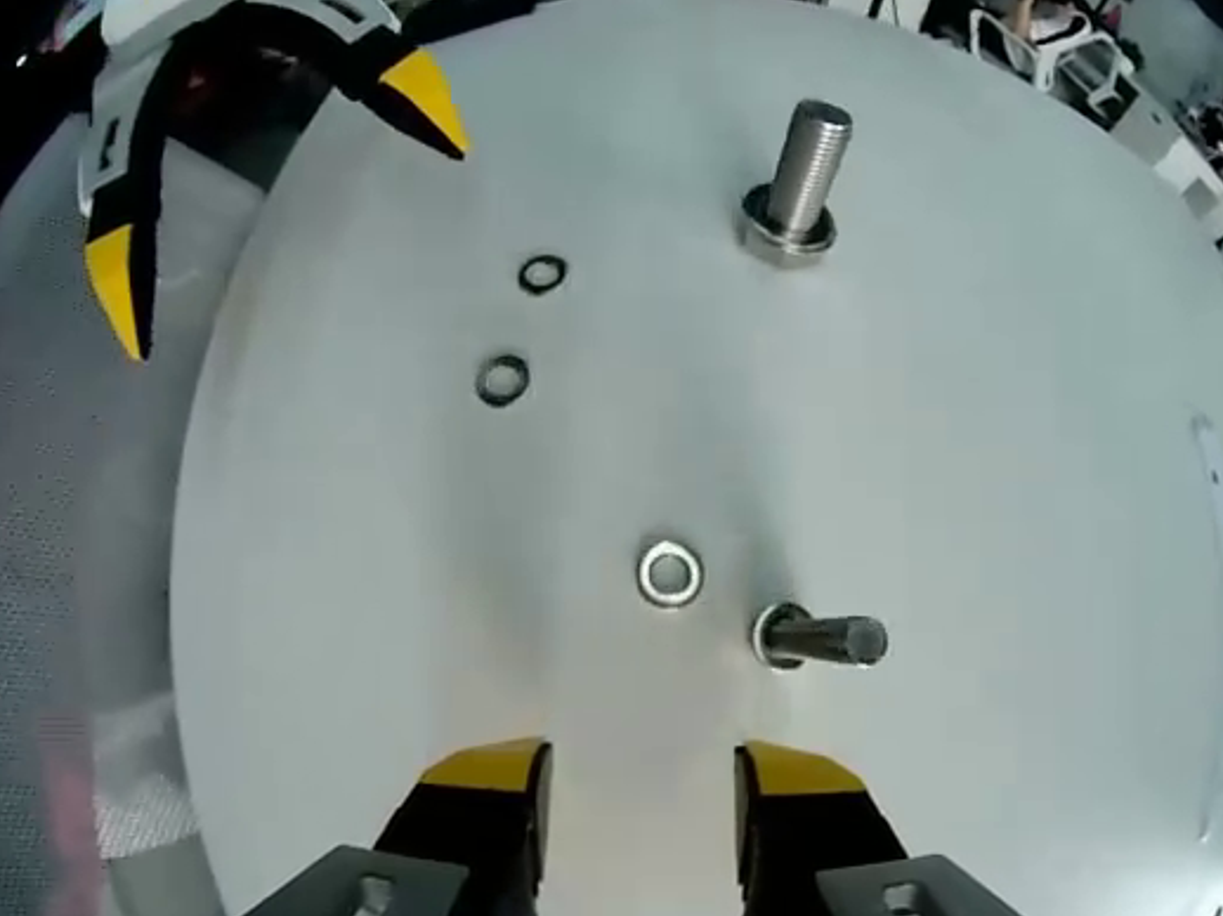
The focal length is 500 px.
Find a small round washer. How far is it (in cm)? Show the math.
Pixel: (666, 548)
Edge pixels: (670, 541), (670, 607)
Size in pixels = 607 − 541 = 66 px
Real size ≈ 1.9 cm
Distance = focal length × real size ÷ size in pixels = 500 × 1.9 ÷ 66 = 14.4 cm
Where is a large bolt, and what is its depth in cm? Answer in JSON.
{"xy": [787, 230], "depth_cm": 14.8}
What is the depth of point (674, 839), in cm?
12.7
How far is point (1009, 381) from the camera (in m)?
0.15
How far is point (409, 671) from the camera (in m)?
0.14
